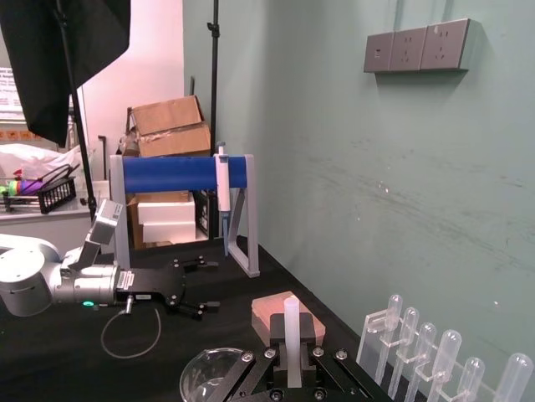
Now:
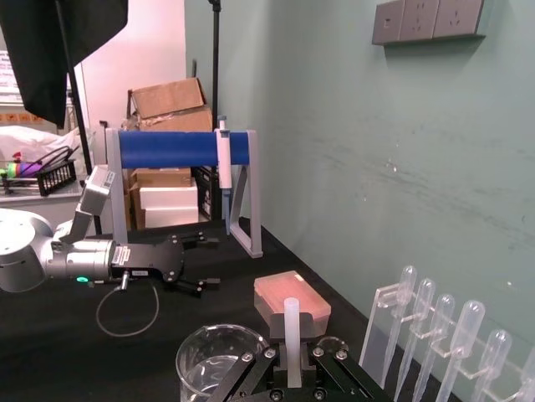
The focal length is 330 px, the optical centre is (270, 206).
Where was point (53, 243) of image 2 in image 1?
[61, 270]
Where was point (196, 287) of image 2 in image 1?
[197, 310]
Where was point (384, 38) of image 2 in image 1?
[375, 67]
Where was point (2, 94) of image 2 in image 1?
[3, 112]
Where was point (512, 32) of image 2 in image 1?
[492, 68]
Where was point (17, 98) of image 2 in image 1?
[18, 116]
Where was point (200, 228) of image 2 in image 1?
[199, 248]
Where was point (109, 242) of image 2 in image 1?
[115, 267]
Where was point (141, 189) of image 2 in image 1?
[139, 204]
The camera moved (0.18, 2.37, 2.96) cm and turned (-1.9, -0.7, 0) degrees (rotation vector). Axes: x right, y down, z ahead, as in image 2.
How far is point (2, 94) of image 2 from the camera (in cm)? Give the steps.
Match in image 1: (3, 112)
Lens distortion: small
Corrected for the turn = (3, 112) rotated by (1.9, 0.7, 0) degrees = (7, 101)
Shift in y = 101 − 94 = 7 px, too small to triangulate
Estimated depth ≈ 153.2 cm
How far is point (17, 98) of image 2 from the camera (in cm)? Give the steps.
Match in image 1: (18, 116)
Lens distortion: small
Corrected for the turn = (18, 116) rotated by (1.9, 0.7, 0) degrees = (22, 105)
Shift in y = 105 − 98 = 7 px, too small to triangulate
Estimated depth ≈ 157.8 cm
